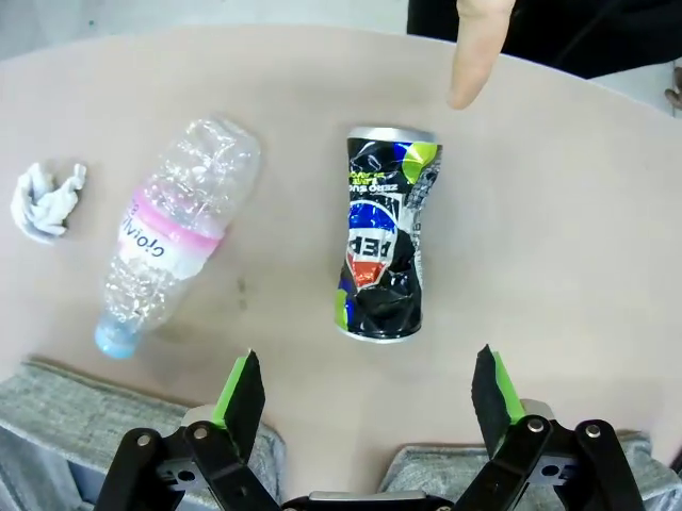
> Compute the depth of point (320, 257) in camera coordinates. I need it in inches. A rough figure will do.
10 inches
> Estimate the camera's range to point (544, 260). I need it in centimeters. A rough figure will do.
24 centimeters
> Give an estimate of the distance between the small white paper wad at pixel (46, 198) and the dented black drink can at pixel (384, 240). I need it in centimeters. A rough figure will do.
23 centimeters
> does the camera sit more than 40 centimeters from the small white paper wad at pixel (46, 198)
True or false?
False
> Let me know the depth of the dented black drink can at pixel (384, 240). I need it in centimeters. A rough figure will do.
19 centimeters
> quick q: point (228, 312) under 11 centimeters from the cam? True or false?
False
